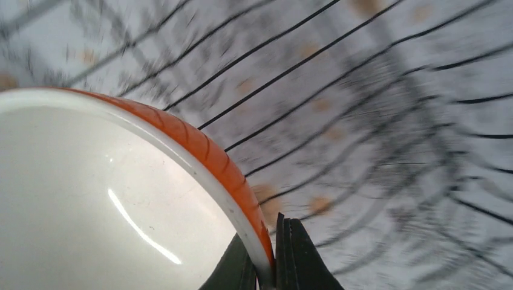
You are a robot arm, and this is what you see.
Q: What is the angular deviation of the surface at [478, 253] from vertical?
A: 90 degrees
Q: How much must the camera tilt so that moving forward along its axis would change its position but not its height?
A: 83 degrees
